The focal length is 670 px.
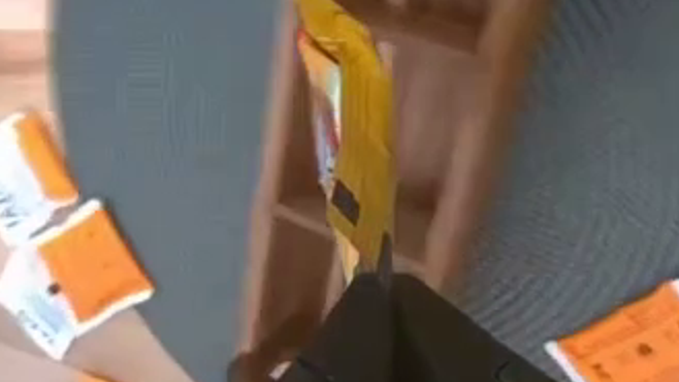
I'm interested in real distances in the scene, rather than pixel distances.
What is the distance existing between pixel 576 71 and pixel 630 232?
0.206 ft

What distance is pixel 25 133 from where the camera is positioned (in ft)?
1.276

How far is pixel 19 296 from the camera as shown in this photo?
0.448m

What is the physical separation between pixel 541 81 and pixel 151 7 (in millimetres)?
185

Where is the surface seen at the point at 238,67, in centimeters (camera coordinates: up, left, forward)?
(5.7, 4.6, 30.6)

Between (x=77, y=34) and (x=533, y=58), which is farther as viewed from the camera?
(x=77, y=34)

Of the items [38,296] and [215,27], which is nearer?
[215,27]

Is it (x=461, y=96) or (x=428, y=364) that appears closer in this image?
(x=428, y=364)

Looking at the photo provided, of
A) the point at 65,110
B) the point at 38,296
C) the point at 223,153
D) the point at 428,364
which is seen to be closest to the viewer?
the point at 428,364

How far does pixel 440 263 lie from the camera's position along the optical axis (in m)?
0.235

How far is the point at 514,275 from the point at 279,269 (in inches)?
3.84

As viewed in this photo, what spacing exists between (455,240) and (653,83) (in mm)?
85

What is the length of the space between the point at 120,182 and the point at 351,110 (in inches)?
10.96

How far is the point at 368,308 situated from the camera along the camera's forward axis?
9.0 cm

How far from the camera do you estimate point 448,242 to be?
0.231 metres

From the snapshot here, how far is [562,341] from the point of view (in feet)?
0.901

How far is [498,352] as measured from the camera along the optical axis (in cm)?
7.8

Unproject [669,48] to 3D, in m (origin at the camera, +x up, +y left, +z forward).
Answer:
(0.047, -0.109, 0.223)

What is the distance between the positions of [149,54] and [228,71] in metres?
0.047

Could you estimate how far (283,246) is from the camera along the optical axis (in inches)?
10.98

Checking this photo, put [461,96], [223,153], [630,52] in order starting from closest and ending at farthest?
[630,52], [461,96], [223,153]

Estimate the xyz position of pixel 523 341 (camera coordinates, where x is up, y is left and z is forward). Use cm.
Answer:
(-6.4, -7.8, 28.5)

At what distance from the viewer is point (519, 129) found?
0.256 metres
